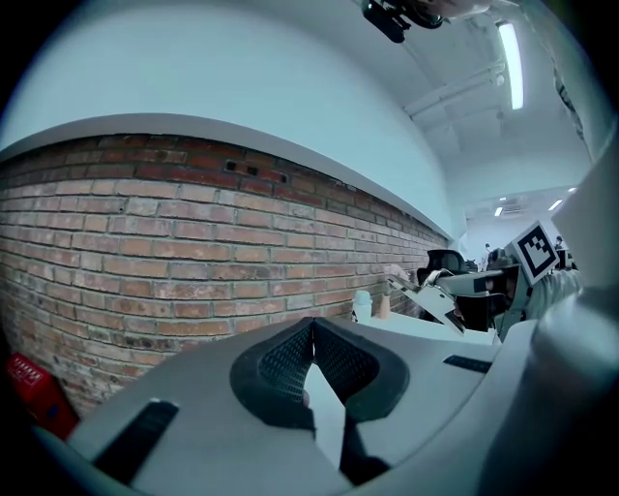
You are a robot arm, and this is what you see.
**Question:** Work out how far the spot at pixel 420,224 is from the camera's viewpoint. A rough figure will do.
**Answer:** It's 123 centimeters away.

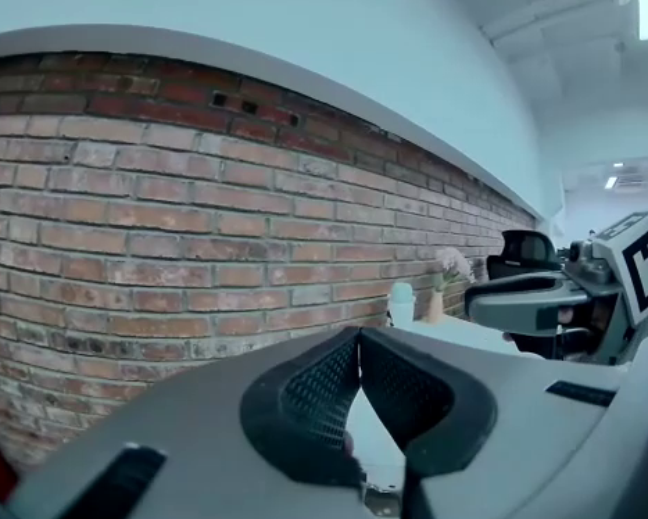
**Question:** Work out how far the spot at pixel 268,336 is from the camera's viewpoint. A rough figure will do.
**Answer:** It's 52 centimeters away.

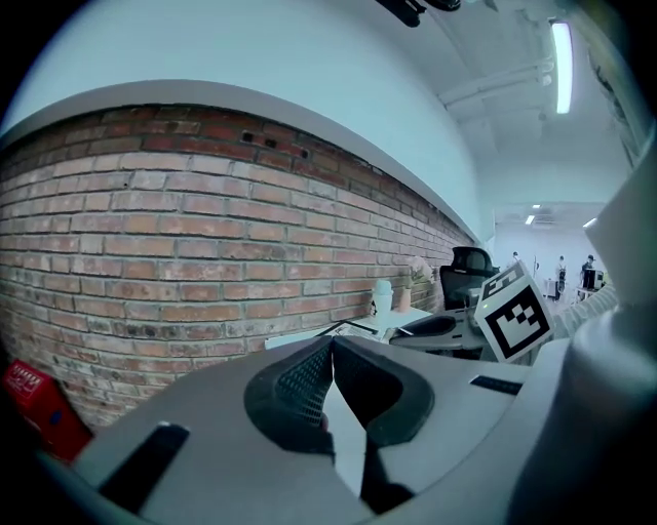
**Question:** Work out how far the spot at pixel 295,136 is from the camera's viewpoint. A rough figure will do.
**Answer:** It's 44 centimeters away.

